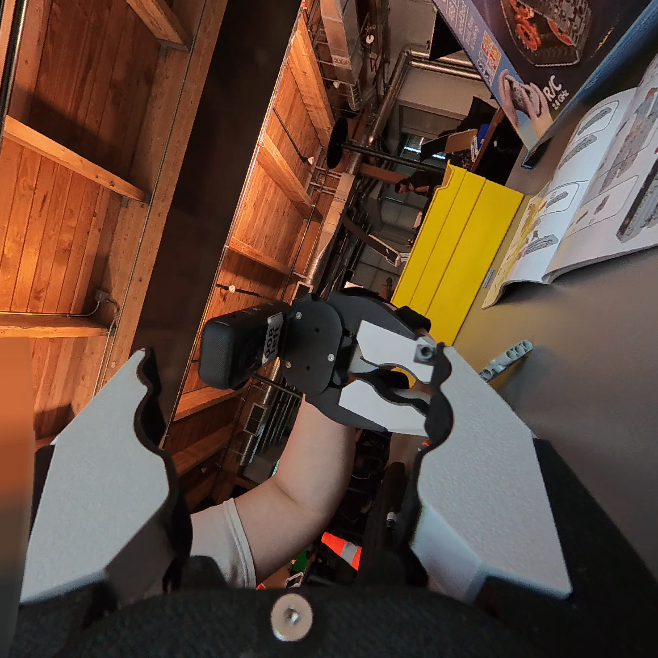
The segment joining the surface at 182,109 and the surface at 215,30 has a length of 2.1 ft.
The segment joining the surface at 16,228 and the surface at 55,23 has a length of 4.3 ft.
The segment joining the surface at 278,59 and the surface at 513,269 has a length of 11.3 ft.
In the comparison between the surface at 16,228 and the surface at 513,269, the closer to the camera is the surface at 513,269.
